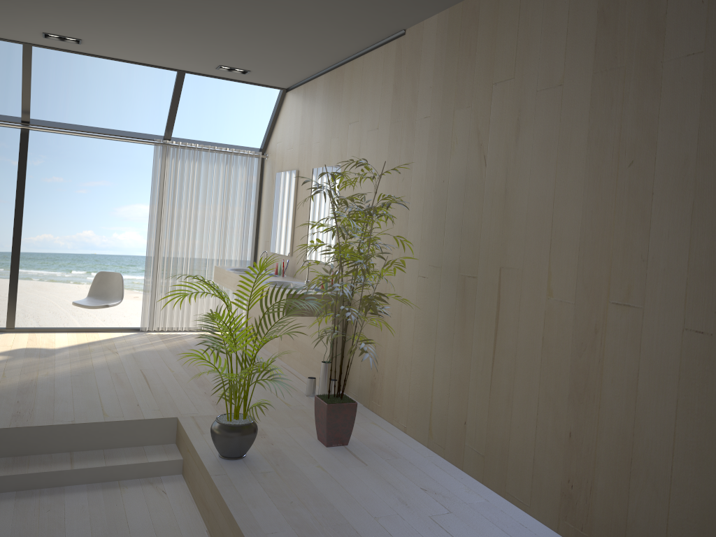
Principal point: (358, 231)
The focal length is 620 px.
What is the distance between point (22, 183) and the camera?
621 centimetres

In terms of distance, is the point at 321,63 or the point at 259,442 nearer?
the point at 259,442

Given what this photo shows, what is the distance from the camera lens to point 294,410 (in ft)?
14.3

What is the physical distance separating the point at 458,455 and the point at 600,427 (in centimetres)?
109

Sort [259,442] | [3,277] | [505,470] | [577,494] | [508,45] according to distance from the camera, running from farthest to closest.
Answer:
[3,277] → [259,442] → [508,45] → [505,470] → [577,494]

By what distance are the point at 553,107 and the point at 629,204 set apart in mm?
687

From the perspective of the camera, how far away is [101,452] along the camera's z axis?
379cm

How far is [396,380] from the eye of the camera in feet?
13.8

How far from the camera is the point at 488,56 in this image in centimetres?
353

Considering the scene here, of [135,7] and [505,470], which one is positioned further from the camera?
[135,7]

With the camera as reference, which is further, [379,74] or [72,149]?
[72,149]

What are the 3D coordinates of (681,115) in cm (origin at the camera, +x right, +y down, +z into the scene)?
(125, -45, 240)

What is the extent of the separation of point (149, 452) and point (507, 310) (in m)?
2.36

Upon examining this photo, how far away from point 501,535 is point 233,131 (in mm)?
15251

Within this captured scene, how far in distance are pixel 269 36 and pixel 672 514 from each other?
4.05m

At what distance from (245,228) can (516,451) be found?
184 inches

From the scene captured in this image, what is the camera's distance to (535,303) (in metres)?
3.05

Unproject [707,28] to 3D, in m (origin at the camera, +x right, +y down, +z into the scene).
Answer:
(1.31, -0.76, 2.33)

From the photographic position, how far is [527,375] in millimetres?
3067

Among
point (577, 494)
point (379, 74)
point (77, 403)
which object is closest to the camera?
point (577, 494)

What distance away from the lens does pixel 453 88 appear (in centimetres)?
383

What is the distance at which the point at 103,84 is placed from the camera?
15.9m

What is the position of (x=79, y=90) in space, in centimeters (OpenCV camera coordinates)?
(-707, -357, 1571)
